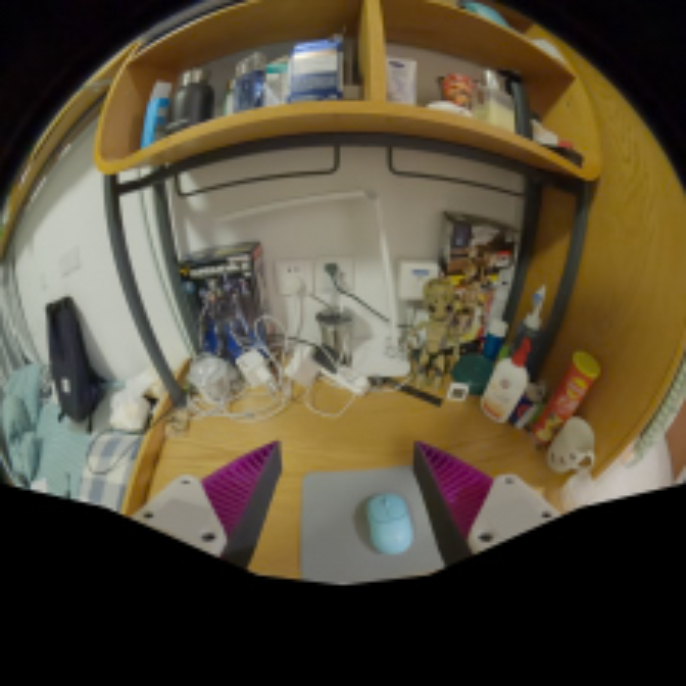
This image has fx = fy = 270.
From the viewpoint of this photo, point (x=295, y=271) is 60.1 cm away.
In camera coordinates, point (x=497, y=381) has a depth of 47.0 cm.
The range from the camera to point (x=130, y=430) is 54.2 cm.
Relative to the camera, point (x=310, y=329) sits at a depth of 69.2 cm.
Point (x=445, y=390) has a depth from the camera of 58.6 cm.
Of point (x=286, y=528) and point (x=215, y=203), the one sitting further away is point (x=215, y=203).
